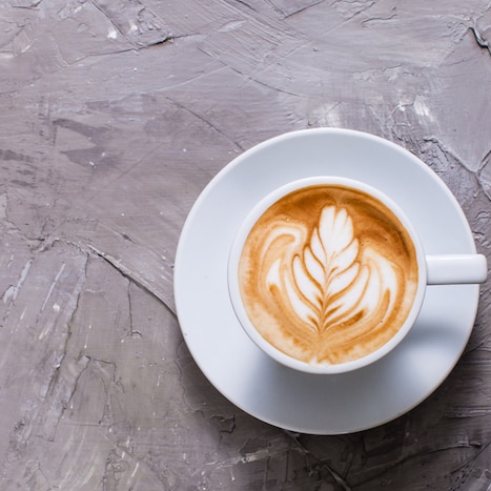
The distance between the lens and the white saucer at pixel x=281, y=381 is 19.7 inches.
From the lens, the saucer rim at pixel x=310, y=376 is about 19.7 inches away.
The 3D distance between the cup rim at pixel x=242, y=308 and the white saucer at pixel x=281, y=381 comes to 2.2 inches.
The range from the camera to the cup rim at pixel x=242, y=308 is 18.2 inches.
